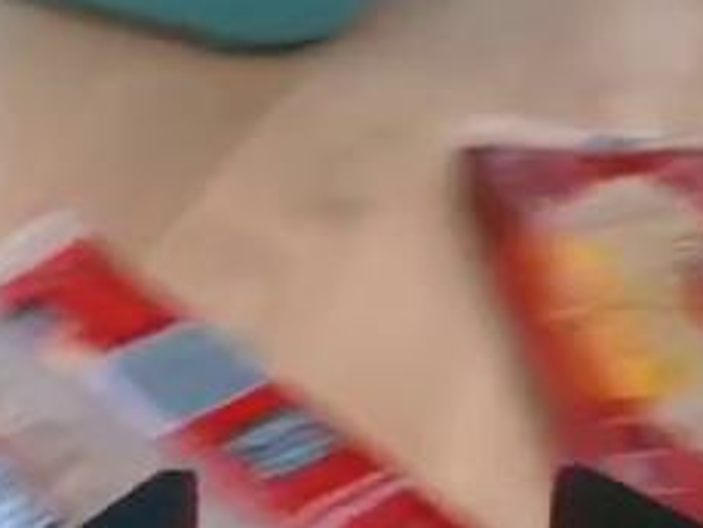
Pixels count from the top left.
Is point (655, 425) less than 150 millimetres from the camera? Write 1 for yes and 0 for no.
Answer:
0
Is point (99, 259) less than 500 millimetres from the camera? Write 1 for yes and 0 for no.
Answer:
1
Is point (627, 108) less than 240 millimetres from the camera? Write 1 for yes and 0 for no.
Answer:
0
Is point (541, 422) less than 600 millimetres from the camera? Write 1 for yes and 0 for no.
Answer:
1
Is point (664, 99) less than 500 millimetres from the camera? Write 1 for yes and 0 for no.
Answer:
1
